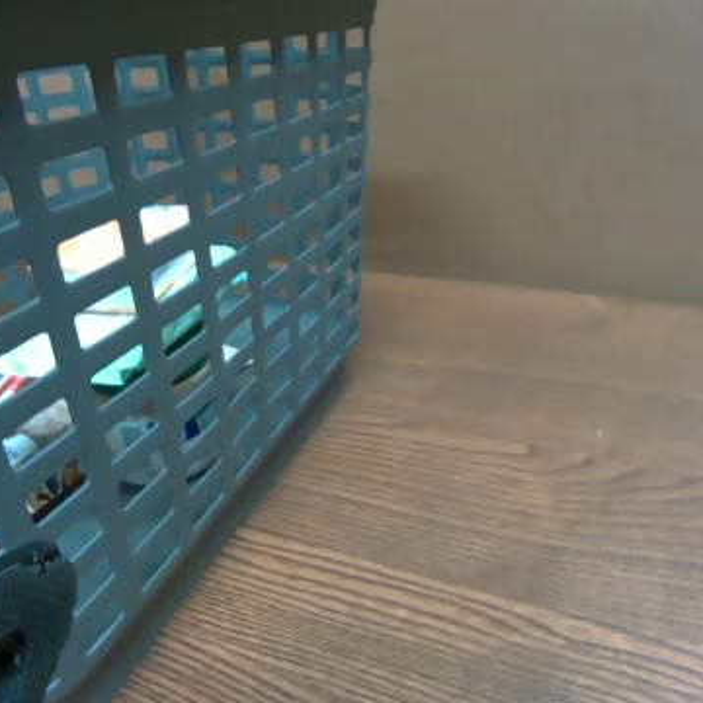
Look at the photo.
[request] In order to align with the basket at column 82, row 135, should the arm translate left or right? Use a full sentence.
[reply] To grasp the basket, the jaws have to slide left.
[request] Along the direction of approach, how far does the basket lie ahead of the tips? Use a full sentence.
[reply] Moving straight along its axis, the tool tip reaches the level of the basket after 4.8 inches.
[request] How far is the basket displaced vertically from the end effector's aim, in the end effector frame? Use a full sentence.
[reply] Viewed through the wrist-mounted camera, the basket is displaced vertically from the gripper's boresight by 1.9 inches up.
